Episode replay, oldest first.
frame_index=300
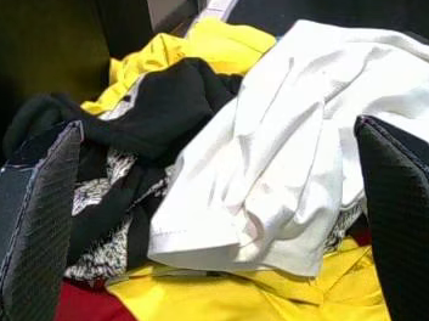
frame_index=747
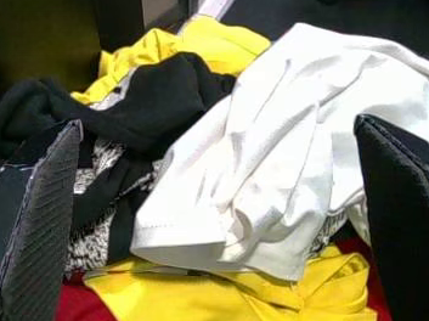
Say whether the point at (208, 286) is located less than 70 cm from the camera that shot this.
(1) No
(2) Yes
(2) Yes
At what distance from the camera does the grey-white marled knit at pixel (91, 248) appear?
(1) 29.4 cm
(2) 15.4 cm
(1) 29.4 cm
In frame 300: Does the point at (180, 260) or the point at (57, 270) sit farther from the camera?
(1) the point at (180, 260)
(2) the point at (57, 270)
(1) the point at (180, 260)
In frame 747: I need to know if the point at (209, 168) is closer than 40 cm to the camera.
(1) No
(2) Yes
(2) Yes
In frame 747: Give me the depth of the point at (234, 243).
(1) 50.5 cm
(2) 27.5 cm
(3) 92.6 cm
(2) 27.5 cm
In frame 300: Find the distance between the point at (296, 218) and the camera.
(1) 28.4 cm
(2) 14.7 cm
(1) 28.4 cm
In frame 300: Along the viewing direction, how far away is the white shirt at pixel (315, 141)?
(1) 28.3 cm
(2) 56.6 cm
(1) 28.3 cm
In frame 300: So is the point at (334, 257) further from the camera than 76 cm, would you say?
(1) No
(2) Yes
(1) No
